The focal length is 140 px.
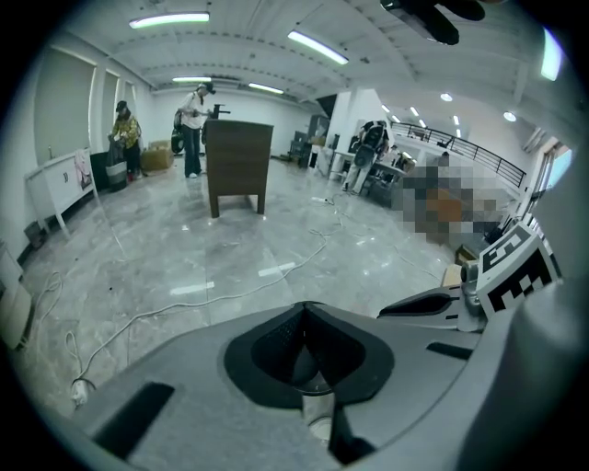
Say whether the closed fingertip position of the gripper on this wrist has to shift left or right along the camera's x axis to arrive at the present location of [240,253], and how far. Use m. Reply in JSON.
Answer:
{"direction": "left", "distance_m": 0.379}

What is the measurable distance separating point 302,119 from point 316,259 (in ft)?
21.95

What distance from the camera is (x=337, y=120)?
135.47 inches

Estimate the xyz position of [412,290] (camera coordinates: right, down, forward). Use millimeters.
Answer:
(831, 401, 834)

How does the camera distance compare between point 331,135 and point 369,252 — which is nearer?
point 369,252

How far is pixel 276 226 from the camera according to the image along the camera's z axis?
115.2 centimetres

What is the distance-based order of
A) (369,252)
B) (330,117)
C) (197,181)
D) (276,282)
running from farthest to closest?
(330,117) > (197,181) > (369,252) > (276,282)

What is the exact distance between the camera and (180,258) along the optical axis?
0.67 m

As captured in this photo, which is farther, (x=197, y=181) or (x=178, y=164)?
(x=178, y=164)

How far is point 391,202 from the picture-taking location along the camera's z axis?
102.15 inches

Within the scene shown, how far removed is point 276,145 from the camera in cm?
537.4

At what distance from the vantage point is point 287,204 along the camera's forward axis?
5.168 ft

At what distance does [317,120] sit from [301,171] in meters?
2.38

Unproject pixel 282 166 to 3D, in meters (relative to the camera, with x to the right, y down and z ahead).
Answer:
(-0.550, -2.109, 3.910)

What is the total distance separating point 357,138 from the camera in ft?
9.99

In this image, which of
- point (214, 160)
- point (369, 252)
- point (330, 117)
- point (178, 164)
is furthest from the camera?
point (330, 117)

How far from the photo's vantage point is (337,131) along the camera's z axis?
3.57 m

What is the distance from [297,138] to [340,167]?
325.9 cm

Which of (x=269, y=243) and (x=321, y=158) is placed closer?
(x=269, y=243)

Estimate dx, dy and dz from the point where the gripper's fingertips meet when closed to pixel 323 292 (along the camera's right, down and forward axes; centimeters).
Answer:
(11.6, 25.2, 60.6)

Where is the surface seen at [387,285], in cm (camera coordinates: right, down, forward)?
(59.5, 33.8, 83.5)

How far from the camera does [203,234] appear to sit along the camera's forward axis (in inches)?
34.99

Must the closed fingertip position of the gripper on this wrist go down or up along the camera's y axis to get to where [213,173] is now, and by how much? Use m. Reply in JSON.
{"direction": "up", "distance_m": 0.509}

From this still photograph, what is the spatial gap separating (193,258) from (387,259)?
1432 millimetres

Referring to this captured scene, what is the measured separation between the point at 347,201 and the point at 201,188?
7.178 feet

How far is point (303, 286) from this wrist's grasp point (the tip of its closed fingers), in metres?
0.66

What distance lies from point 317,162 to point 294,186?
1.81 metres
